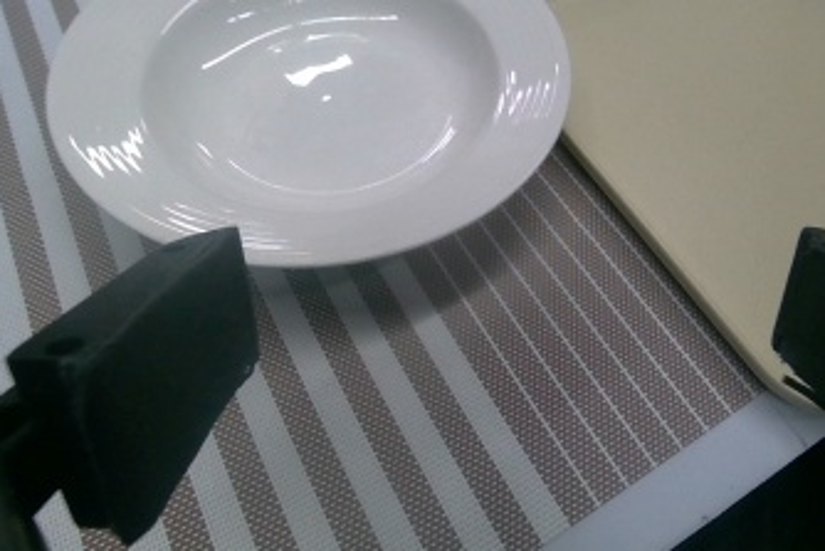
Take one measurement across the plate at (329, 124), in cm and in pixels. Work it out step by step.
True span ≈ 19.4 cm
Opposite edges: (53, 133), (556, 133)
Apparent span = 556 - 53 = 503 px
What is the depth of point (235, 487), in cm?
17.9
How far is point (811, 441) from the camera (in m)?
0.200
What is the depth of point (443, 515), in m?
0.180
